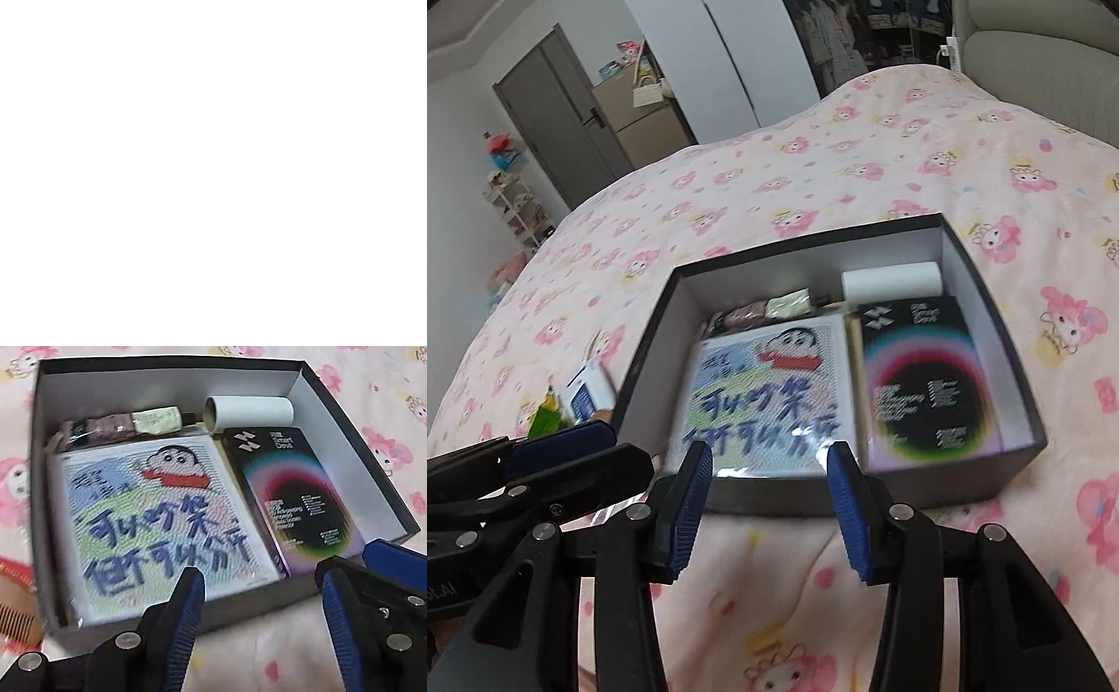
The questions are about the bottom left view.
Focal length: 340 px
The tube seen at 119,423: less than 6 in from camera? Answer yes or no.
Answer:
No.
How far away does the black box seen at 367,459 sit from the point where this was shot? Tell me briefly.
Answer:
Estimated at 12 in.
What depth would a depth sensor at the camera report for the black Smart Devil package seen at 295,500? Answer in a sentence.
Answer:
I'd estimate 13 in.
